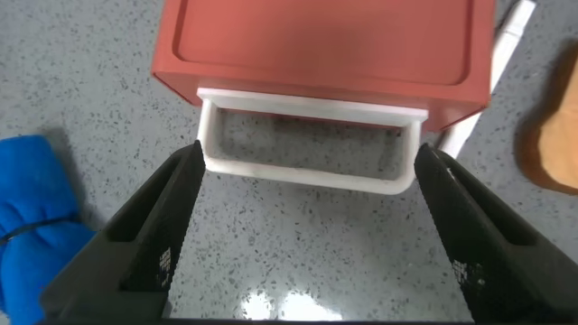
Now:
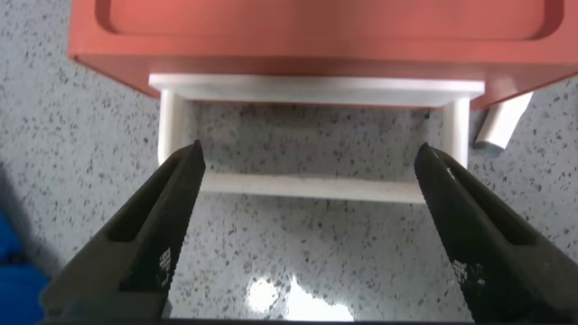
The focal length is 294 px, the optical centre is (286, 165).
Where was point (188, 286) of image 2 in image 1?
[203, 252]
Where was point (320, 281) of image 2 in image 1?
[306, 257]
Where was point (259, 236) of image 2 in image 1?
[263, 216]
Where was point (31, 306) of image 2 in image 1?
hidden
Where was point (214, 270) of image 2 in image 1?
[225, 241]
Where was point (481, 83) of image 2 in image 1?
[426, 111]
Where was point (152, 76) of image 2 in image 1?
[199, 89]
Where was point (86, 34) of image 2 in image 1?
[163, 59]
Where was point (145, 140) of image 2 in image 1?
[182, 136]
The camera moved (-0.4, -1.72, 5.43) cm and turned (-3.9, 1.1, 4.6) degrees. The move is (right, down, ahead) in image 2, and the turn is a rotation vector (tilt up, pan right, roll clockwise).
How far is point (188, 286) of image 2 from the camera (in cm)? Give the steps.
In image 1: (203, 252)
Lens distortion: small
Corrected for the turn = (203, 252) rotated by (3.9, -1.1, -4.6) degrees = (205, 238)
Parallax in y = 238 - 286 = -48 px
Pixels from centre = 238 - 165 = 73 px
Depth = (focal length * move down - pixels from centre * move ahead) / parallax = (294 * (-1.72) - 73 * 5.43) / (-48) = (-505.68 - 396.39) / (-48) = -902.07 / (-48) = 18.8 cm
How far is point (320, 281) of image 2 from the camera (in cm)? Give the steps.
In image 1: (306, 257)
Lens distortion: small
Corrected for the turn = (306, 257) rotated by (3.9, -1.1, -4.6) degrees = (306, 234)
Parallax in y = 234 - 281 = -47 px
Pixels from centre = 234 - 165 = 69 px
Depth = (focal length * move down - pixels from centre * move ahead) / parallax = (294 * (-1.72) - 69 * 5.43) / (-47) = (-505.68 - 374.67) / (-47) = -880.35 / (-47) = 18.7 cm
